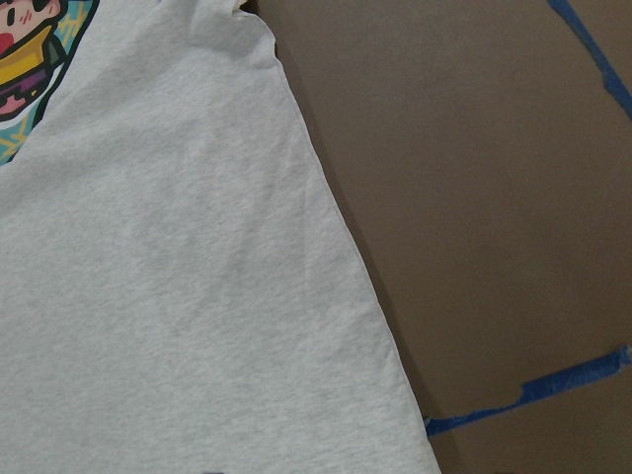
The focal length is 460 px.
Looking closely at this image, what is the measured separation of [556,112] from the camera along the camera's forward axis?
27.3cm

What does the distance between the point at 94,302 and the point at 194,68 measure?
0.194 meters

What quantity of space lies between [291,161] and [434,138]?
0.315 feet

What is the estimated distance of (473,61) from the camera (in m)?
0.295

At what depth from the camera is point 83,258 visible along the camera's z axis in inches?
13.63

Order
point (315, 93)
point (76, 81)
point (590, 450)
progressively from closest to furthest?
point (590, 450)
point (315, 93)
point (76, 81)

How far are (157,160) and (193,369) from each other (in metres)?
0.159

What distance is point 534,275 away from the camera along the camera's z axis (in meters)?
0.257

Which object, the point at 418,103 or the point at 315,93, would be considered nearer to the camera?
the point at 418,103

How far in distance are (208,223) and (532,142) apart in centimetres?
21.7

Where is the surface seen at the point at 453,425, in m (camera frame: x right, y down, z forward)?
(0.075, 0.104, 0.251)

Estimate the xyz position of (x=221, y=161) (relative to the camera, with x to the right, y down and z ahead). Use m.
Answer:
(-0.070, -0.054, 0.332)

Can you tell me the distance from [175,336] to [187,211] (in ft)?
0.289

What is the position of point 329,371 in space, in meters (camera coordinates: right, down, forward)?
(0.007, 0.082, 0.274)

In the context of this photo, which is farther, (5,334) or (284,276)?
(5,334)

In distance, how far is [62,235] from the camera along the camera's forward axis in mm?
357

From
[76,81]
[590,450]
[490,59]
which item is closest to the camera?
[590,450]

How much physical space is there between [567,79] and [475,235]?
110 mm

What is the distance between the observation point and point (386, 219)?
0.288 meters

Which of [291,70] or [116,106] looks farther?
[116,106]

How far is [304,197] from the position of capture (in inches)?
12.03

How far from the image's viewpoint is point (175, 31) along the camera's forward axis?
37.0 centimetres

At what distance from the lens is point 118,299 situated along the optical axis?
0.330 meters
